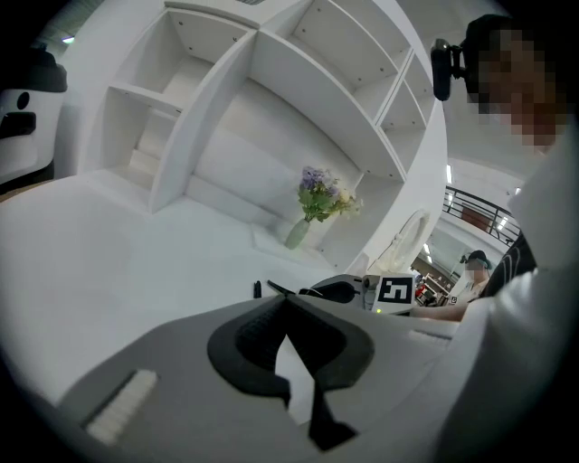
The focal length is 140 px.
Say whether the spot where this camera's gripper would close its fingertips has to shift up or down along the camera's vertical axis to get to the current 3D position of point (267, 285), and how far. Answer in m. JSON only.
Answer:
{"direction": "down", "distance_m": 0.073}

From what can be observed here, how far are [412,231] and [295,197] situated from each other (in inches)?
56.76

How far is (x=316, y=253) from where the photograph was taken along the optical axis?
2.181ft

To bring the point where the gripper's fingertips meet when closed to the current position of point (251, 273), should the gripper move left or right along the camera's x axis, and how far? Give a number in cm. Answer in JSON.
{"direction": "left", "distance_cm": 9.0}

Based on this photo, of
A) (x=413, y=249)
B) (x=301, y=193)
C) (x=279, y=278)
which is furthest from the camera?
(x=413, y=249)

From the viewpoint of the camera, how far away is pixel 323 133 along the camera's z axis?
51.1 centimetres

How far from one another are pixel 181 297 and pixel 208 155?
475mm

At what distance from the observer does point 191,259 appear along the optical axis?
9.02 inches

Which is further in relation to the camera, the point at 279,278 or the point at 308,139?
the point at 308,139

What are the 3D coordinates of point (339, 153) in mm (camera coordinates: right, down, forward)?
(246, -356, 570)

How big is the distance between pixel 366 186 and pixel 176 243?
30.26 inches

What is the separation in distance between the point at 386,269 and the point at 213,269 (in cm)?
150.7

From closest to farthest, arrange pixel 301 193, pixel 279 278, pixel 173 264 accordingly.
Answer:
pixel 173 264
pixel 279 278
pixel 301 193

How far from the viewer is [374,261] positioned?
1.095m

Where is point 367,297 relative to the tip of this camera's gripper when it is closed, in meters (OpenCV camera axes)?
(0.131, 0.066, 0.091)

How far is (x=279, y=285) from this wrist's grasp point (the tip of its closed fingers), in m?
0.222

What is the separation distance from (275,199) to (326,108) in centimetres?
39.2

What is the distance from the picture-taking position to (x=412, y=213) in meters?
1.030

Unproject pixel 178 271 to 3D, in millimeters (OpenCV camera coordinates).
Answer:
(-182, 72, 188)

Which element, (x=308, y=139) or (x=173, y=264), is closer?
(x=173, y=264)

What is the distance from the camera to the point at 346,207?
45.7 centimetres

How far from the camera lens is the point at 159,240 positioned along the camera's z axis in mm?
211

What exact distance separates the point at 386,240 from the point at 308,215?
3.155 ft

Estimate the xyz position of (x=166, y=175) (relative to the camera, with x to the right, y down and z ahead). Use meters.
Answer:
(-0.286, -0.127, 0.251)

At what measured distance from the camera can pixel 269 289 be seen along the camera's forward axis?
282 millimetres

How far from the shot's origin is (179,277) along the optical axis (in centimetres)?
18.2

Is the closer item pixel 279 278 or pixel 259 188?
pixel 279 278
